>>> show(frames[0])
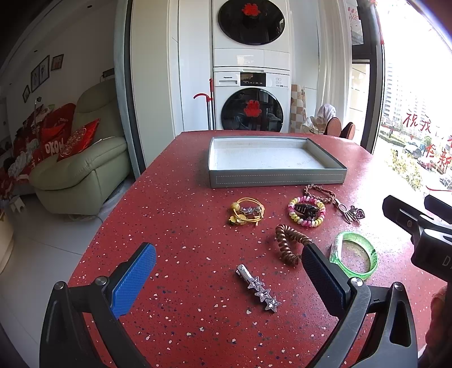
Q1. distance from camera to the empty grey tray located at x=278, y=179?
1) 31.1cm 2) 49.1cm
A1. 1

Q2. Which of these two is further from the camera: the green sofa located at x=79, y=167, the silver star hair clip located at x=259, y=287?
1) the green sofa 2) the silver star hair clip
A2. 1

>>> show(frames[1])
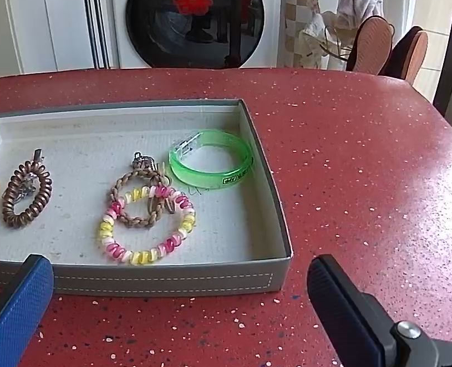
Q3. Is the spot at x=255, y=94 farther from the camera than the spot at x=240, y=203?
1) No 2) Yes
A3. 2

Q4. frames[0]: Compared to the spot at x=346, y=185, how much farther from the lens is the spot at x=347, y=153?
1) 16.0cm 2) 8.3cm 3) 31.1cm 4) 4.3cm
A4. 1

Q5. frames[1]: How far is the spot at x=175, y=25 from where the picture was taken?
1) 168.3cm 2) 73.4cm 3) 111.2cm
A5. 3

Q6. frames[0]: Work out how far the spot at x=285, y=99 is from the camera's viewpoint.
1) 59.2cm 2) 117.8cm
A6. 2

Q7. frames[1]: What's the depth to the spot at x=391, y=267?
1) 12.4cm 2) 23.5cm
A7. 2

